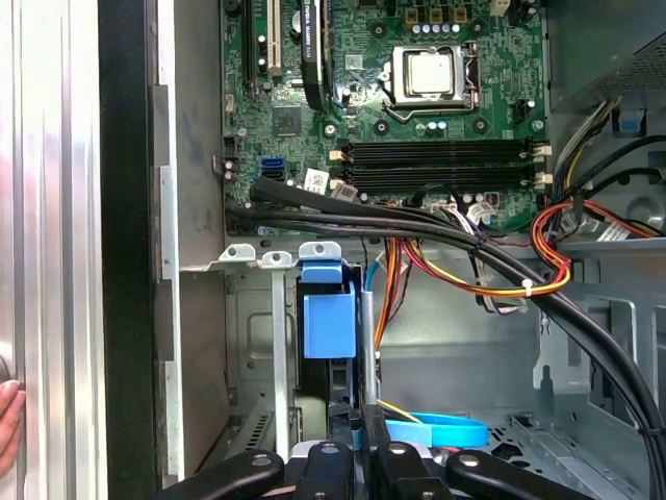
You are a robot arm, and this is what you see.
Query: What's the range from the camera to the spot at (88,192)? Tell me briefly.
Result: Depth: 13.0 inches.
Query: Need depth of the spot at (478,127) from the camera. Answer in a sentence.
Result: The depth is 12.2 inches.
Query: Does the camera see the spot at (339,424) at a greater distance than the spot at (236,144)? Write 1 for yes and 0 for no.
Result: 0
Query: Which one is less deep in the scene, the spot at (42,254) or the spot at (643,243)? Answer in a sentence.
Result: The spot at (643,243) is the nearer one.
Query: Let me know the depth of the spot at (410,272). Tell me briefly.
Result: About 12.9 inches from the camera.
